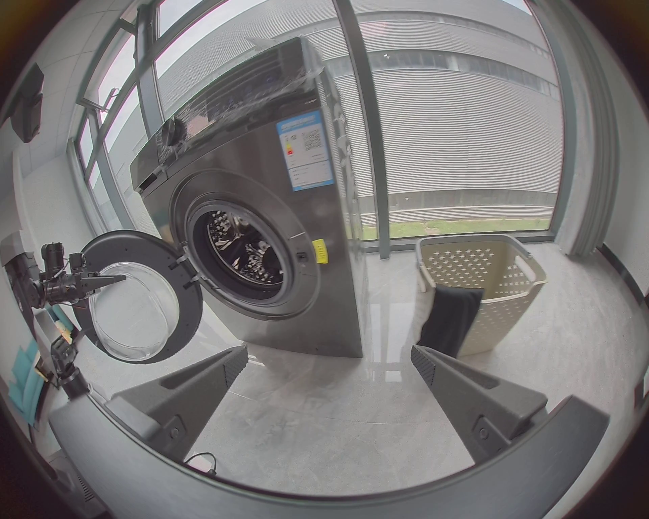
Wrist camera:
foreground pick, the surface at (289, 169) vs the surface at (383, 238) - The surface at (289, 169)
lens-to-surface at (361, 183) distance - 91.8cm
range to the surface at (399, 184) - 92.4cm
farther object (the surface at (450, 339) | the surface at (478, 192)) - The surface at (478, 192)
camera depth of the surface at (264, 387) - 55.2cm
